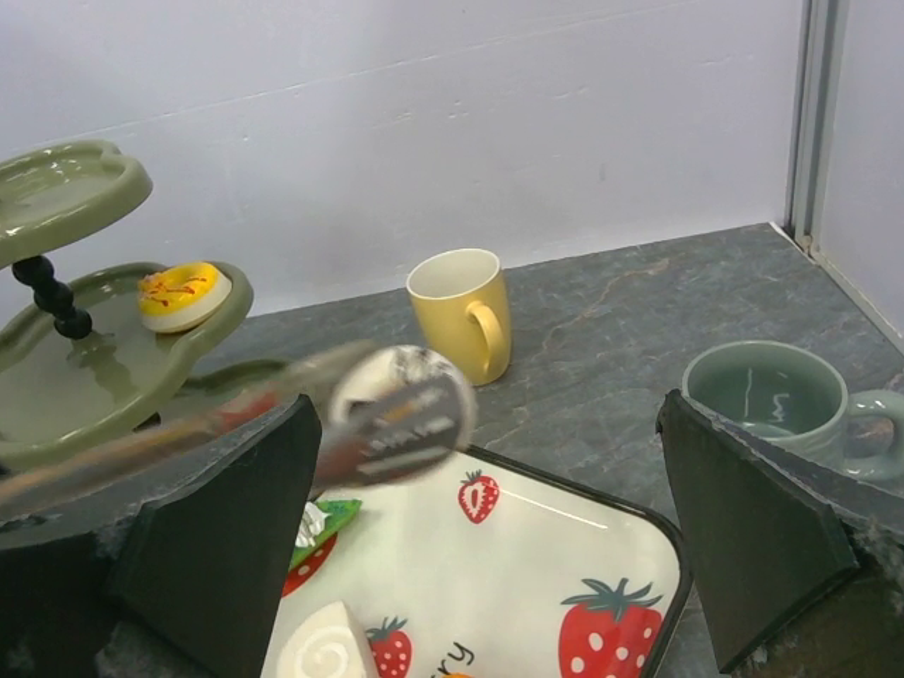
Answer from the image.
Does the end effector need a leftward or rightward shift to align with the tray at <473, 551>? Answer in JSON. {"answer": "left"}
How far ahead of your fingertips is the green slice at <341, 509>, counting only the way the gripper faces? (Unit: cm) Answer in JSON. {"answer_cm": 9.3}
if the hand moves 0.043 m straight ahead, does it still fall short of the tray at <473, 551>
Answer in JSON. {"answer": true}
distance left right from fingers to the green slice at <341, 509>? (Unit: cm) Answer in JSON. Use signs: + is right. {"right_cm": -10.4}
